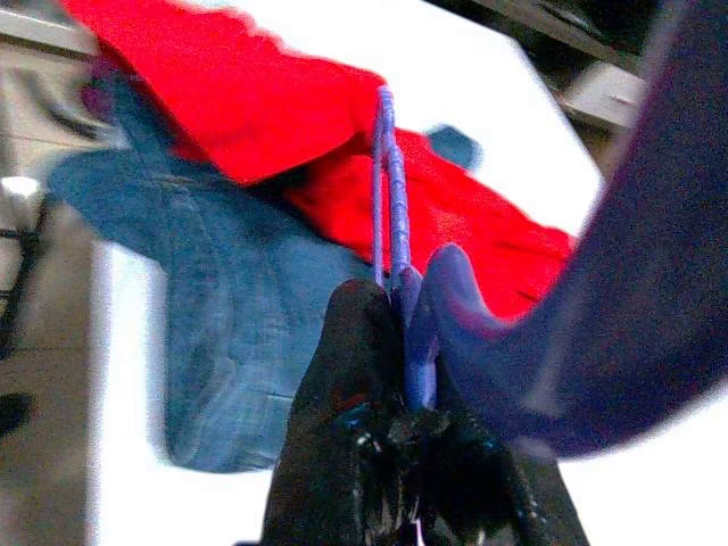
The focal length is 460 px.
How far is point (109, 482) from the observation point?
203 mm

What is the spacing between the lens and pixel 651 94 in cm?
6.7

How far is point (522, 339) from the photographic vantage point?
6.8 cm

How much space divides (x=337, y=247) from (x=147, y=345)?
128 millimetres

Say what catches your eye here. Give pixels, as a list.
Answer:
- purple wire (397, 203)

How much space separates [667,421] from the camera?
0.229 feet

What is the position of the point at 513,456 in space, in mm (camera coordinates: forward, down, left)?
(68, 28, -22)

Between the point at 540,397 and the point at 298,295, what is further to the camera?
the point at 298,295

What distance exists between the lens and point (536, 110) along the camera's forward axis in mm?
722

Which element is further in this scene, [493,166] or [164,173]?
[493,166]

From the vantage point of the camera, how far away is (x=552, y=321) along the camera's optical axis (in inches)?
2.70

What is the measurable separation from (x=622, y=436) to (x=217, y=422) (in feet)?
0.638

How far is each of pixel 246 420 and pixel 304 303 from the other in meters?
0.072

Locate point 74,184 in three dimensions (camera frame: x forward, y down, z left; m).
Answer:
(0.274, -0.049, 0.171)

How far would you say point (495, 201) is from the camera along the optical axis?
45.3 centimetres

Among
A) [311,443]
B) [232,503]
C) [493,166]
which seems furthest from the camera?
[493,166]

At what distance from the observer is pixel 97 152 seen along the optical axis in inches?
11.41

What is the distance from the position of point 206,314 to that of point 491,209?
0.297 metres
